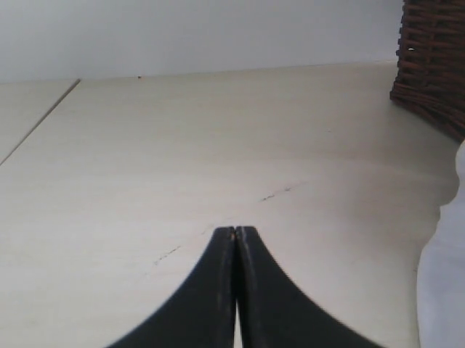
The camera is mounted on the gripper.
Moving straight along its axis, the tool tip reaches the level of the wicker basket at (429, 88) after 343 mm.
The lateral move that lines the hand up with the wicker basket is 241 mm right.
